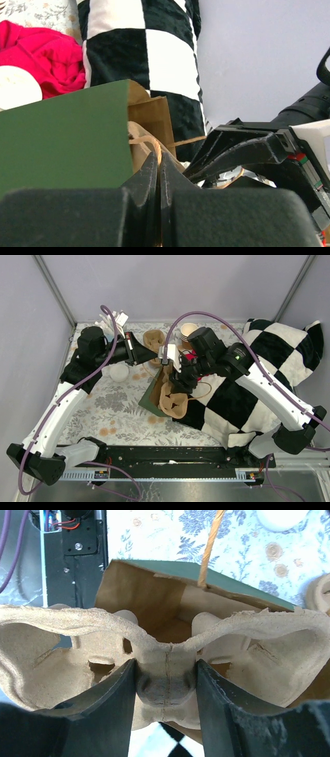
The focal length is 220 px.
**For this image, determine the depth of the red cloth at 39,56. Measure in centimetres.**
45.8 cm

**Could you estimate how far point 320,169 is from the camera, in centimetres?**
16.3 cm

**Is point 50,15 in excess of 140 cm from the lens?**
nope

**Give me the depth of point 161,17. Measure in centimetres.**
52.7 cm

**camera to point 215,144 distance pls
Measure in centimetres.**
22.8 cm

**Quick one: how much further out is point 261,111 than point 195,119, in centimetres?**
30.0 cm

